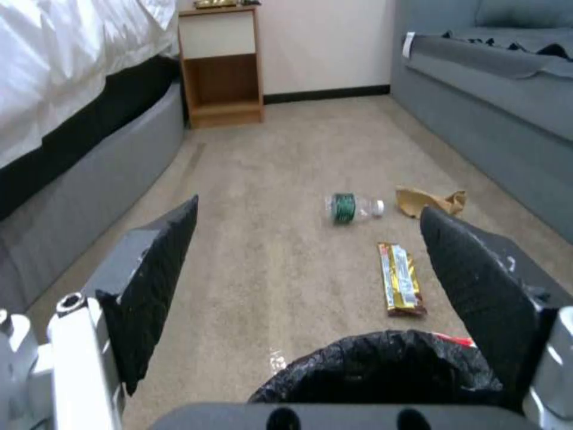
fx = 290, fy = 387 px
<question>What's the as-the-crow-flies distance from the surface at column 120, row 30 to the gold-green snack wrapper @ column 400, row 285? (in inches)</question>
<answer>My estimate is 39.0 inches.</answer>
<question>Of the gold-green snack wrapper @ column 400, row 285 and the surface at column 218, row 377, which lies nearer to the camera?</question>
<answer>The surface at column 218, row 377.</answer>
<question>I need to know: is the surface at column 120, row 30 nearer the camera than the surface at column 253, row 63 is? Write 1 for yes and 0 for no.</question>
<answer>1</answer>
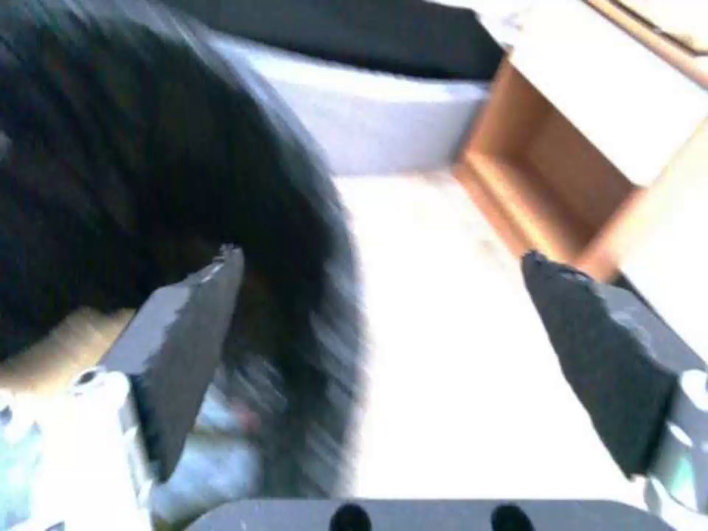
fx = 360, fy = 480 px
<question>What's the as-the-crow-flies distance from the surface at column 410, row 479 to the surface at column 438, row 448? (in inches)</question>
<answer>My estimate is 2.7 inches.</answer>
<question>Of the surface at column 340, row 143 and the surface at column 438, row 448, which lies nearer to the camera?</question>
<answer>The surface at column 438, row 448.</answer>
<question>I need to know: is the surface at column 454, row 37 nearer the camera than the surface at column 440, row 153 is? Write 1 for yes and 0 for no.</question>
<answer>1</answer>
